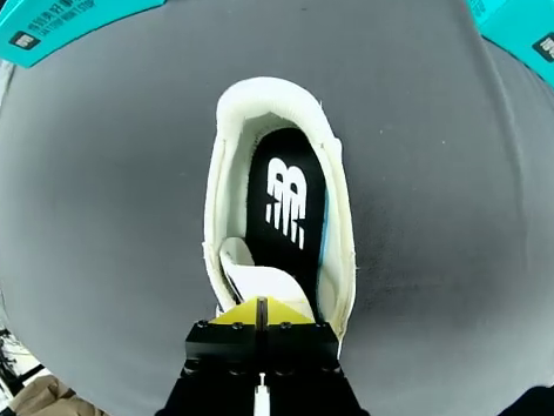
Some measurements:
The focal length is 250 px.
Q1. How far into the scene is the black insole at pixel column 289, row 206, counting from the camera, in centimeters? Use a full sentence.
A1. The black insole at pixel column 289, row 206 is at a depth of 16.5 cm.

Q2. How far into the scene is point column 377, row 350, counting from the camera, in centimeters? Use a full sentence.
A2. Point column 377, row 350 is at a depth of 20.8 cm.

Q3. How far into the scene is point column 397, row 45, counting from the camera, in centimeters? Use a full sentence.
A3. Point column 397, row 45 is at a depth of 18.8 cm.

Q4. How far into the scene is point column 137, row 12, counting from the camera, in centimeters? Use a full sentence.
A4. Point column 137, row 12 is at a depth of 20.6 cm.

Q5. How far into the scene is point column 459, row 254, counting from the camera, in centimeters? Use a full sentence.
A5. Point column 459, row 254 is at a depth of 19.6 cm.

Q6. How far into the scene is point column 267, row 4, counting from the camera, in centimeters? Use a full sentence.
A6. Point column 267, row 4 is at a depth of 19.5 cm.

